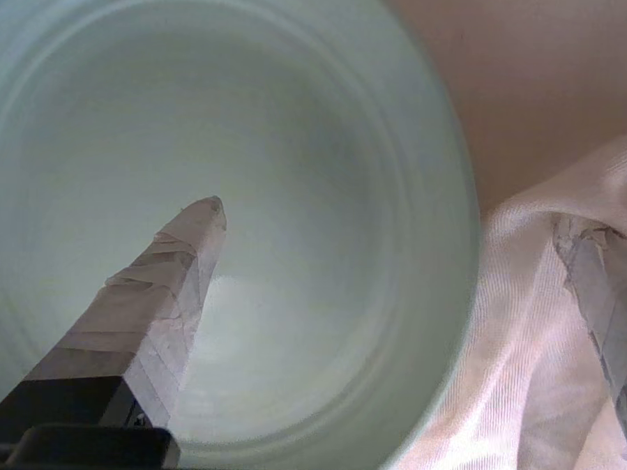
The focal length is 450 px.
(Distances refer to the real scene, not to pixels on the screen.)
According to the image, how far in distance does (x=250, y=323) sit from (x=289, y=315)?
0.016 metres

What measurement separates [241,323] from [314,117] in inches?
3.18

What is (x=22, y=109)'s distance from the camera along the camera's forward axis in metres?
0.174

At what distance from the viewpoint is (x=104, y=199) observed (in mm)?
176

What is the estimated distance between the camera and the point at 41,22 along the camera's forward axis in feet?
0.537

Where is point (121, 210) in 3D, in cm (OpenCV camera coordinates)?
(-7.1, -0.9, 17.5)

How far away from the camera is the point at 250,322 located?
0.567 feet

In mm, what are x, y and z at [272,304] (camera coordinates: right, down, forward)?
(-15, 26, 170)

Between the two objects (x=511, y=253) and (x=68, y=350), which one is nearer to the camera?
(x=68, y=350)

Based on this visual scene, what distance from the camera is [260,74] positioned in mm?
159

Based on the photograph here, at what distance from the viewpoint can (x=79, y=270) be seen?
17.1cm

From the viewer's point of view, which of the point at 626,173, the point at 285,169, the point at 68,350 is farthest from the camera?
the point at 285,169

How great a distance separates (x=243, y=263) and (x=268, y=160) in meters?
0.039

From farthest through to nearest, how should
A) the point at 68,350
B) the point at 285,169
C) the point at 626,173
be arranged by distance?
the point at 285,169
the point at 626,173
the point at 68,350

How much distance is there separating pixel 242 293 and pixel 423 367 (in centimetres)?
7.2

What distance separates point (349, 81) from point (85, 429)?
122 mm

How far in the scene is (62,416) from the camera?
0.247 ft

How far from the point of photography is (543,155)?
0.447ft

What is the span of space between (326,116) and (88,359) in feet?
0.346

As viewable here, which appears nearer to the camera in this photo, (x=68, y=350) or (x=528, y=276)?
(x=68, y=350)

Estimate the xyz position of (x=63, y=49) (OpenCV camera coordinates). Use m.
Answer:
(-0.089, -0.066, 0.168)

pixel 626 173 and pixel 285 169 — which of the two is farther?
pixel 285 169

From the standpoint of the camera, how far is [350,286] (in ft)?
0.535
